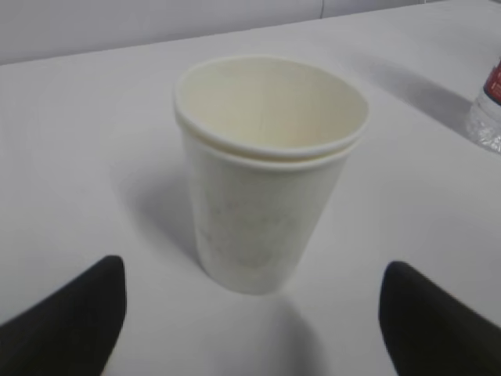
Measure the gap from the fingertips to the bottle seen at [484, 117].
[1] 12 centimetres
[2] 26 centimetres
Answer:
[2]
